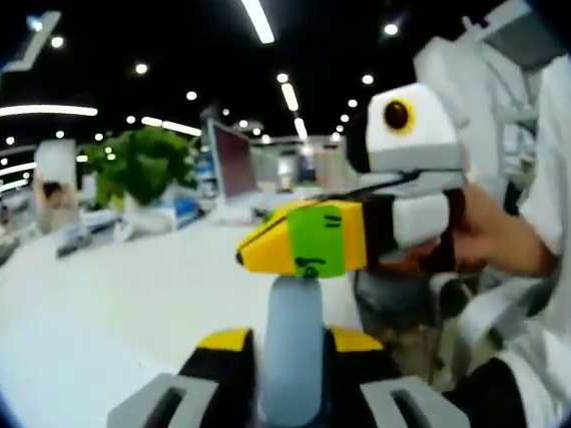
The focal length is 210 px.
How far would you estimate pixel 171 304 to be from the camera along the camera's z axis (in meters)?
0.157

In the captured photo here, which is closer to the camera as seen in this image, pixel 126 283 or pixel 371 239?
pixel 371 239

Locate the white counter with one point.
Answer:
(98, 313)

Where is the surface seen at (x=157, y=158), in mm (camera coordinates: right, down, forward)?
(-304, -138, 427)

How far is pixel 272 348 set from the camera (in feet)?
0.229

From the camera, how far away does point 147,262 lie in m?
0.249

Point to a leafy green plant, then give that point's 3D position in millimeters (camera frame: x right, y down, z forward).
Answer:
(142,162), at (-313, -119, 379)

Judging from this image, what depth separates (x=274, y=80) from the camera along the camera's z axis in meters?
3.562

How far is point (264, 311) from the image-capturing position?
15.2 centimetres

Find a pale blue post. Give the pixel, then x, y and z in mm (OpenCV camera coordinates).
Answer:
(292, 353), at (2, 53, 68)

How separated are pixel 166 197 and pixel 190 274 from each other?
1.019ft

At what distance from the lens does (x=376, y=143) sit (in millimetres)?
153

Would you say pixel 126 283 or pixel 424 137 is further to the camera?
pixel 126 283

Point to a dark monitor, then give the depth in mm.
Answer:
(234,162), 646 mm

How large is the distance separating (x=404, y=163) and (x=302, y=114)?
5625 millimetres

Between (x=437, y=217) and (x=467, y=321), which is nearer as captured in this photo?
(x=437, y=217)

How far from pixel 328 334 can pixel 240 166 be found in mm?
664

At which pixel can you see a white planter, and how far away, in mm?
[148, 220], 389 mm

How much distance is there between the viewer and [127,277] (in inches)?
7.97

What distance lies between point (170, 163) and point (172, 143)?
0.180ft

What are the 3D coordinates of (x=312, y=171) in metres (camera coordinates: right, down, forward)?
(0.704, -1.122, 5.439)

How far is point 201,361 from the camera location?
6.9 centimetres
